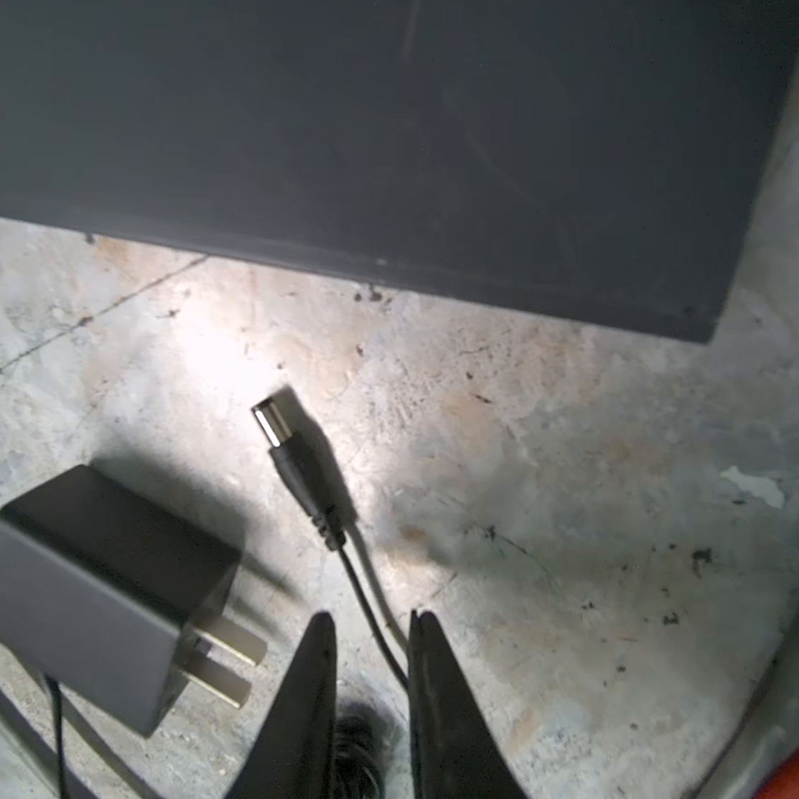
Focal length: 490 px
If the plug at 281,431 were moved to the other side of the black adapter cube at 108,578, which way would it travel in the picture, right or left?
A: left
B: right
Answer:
A
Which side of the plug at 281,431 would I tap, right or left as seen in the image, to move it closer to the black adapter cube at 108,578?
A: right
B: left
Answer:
A
